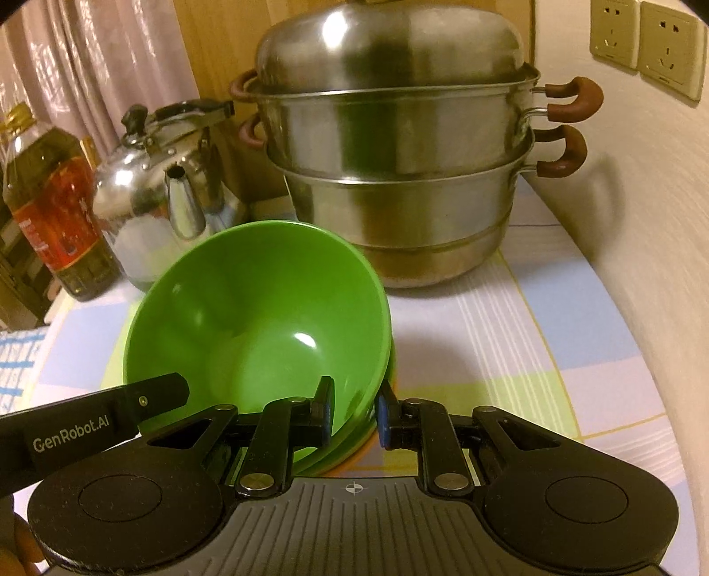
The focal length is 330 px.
1. Which of the two, pixel (619, 322) or pixel (500, 139), is further from the camera?
pixel (619, 322)
2. Depth to pixel (468, 282), please. [cm]
35.2 cm
3. What's the depth of pixel (402, 297) in this frame in cm?
35.1 cm
4. In this picture, how far from the camera is pixel (405, 375) in cm?
29.2 cm
5. Report the point-to-point distance between pixel (402, 297) and pixel (405, 375). [cm]
9.2 cm
6. What's the camera's distance to pixel (126, 156) in cm?
31.1 cm
